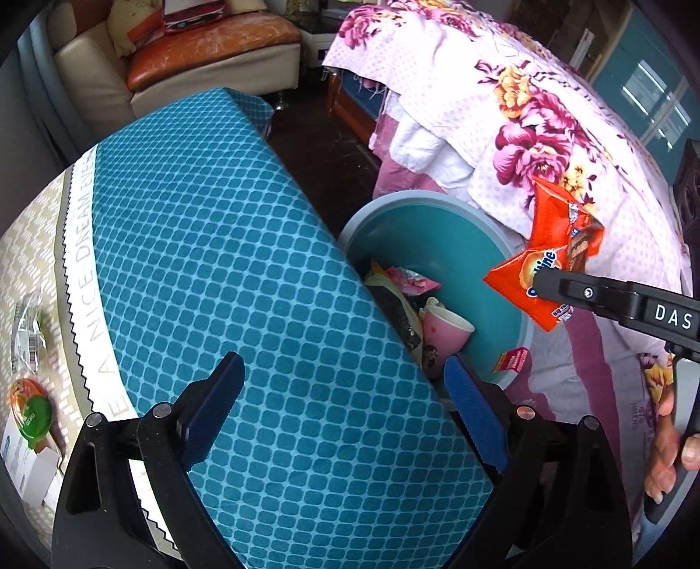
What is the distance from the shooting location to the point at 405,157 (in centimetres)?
43.3

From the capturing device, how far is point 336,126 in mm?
961

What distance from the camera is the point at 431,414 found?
0.491 ft

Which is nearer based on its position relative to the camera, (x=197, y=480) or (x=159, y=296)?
(x=197, y=480)

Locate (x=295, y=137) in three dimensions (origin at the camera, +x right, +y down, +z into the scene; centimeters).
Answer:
(-18.3, -57.4, 93.0)

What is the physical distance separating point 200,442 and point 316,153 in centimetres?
99.3

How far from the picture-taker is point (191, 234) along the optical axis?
0.582 feet

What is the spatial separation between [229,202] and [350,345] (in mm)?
140

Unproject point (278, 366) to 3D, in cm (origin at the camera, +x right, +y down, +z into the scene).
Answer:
(-3.8, 4.8, 15.2)

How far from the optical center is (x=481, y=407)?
0.251 ft

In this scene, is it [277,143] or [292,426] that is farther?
[277,143]

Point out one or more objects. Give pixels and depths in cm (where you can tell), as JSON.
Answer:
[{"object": "sofa", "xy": [197, 57]}, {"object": "floral bedcover", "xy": [503, 110], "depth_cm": 25.7}, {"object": "teal patterned cloth", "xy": [210, 245], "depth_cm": 17.5}, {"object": "pink wrapper", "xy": [411, 280], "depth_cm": 40.7}, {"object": "pink paper cup", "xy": [442, 333]}, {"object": "clear packet", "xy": [26, 333]}]

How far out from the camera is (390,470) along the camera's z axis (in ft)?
0.440

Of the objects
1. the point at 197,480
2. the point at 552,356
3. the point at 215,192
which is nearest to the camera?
the point at 197,480

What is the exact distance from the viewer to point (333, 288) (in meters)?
0.173

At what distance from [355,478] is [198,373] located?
115 mm

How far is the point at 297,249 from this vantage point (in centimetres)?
18.0

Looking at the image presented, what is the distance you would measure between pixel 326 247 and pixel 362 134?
2.093 feet
